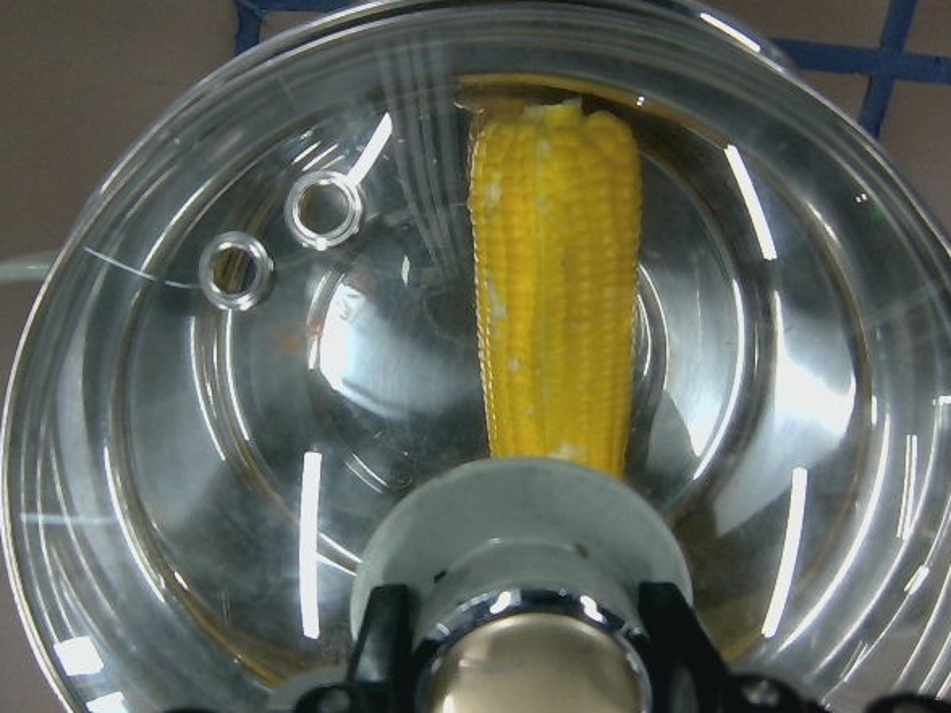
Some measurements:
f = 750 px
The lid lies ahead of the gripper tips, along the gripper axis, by 0.110 meters.
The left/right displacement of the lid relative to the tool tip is 0.090 meters left.
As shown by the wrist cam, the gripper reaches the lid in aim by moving up.
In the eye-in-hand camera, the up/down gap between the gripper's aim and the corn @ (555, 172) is 0.101 meters up.
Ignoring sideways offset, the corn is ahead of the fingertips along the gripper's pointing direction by 0.055 meters.
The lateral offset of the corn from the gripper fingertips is 0.012 meters right.
